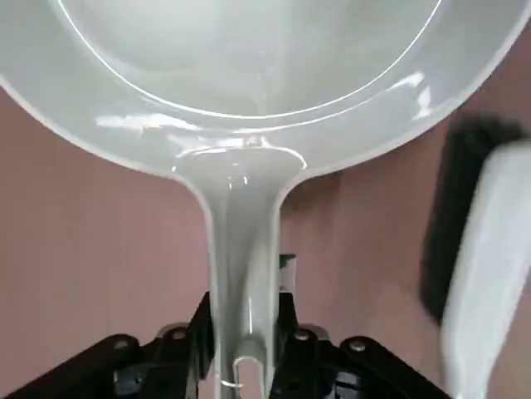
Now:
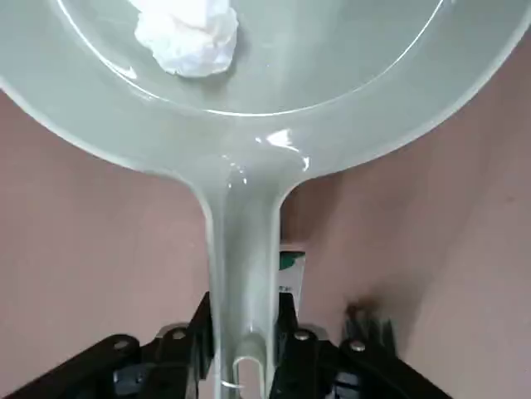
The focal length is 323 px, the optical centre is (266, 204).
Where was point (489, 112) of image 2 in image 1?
out of view
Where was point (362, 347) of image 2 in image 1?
on the gripper
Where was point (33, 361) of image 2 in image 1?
[87, 219]
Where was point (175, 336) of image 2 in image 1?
on the gripper
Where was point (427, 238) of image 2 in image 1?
out of view
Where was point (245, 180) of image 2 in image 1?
moved
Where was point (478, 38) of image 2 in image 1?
out of view
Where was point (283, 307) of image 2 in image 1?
on the gripper
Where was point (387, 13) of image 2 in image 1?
out of view
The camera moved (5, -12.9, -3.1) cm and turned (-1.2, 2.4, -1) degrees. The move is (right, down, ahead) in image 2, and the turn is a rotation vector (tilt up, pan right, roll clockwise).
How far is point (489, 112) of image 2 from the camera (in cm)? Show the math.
In image 1: out of view, so can't triangulate
Depth ≈ 17.0 cm
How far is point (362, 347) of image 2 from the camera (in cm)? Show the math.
In image 1: it moves with the camera, so can't triangulate
Depth ≈ 9.9 cm
